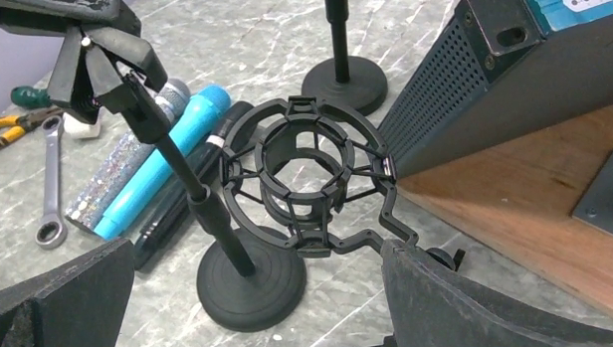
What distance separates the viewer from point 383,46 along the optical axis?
24.27 inches

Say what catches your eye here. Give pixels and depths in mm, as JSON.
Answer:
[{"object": "stand", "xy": [218, 223], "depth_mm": 302}]

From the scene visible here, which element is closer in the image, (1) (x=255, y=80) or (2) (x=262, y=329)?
(2) (x=262, y=329)

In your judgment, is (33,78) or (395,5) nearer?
(395,5)

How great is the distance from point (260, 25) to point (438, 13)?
0.27 m

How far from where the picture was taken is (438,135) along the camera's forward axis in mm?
292

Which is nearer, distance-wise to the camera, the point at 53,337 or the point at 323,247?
the point at 53,337

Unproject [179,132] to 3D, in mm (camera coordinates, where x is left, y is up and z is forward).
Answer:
(156, 50, 520)

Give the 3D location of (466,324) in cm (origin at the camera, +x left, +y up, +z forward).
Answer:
(-3.1, -2.9, 8.5)

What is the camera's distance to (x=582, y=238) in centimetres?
39.9

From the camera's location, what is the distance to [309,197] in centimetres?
21.4

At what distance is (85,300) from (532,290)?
0.39m

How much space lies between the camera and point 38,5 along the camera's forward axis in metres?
0.18

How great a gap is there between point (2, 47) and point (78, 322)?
2.457ft

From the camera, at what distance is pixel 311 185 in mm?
488

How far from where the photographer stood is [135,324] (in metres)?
0.41

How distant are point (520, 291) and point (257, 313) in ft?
0.77

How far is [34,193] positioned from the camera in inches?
21.24
